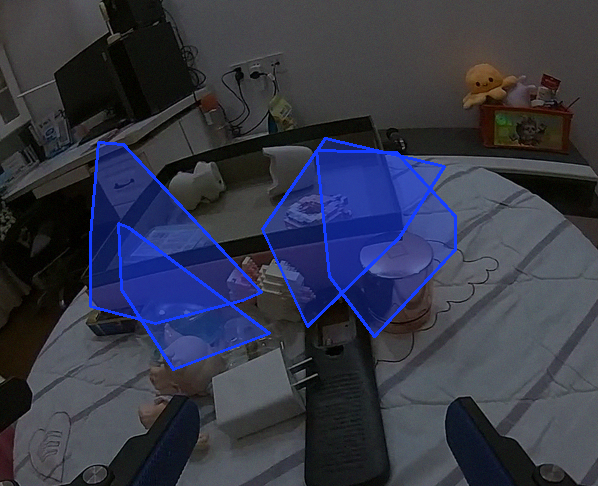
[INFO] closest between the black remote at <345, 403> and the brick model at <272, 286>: black remote
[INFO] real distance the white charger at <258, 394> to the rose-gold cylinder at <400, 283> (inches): 4
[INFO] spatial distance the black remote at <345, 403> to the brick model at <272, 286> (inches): 3
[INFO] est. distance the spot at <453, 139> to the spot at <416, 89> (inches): 10
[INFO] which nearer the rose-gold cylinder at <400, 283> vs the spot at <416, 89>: rose-gold cylinder at <400, 283>
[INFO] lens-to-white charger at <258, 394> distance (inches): 7
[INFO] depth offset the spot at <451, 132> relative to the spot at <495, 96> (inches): 10
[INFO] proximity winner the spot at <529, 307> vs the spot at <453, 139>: spot at <529, 307>
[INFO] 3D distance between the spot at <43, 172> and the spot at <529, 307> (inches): 76
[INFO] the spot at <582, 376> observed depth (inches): 6
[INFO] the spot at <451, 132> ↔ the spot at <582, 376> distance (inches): 50
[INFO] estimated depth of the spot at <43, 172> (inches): 56
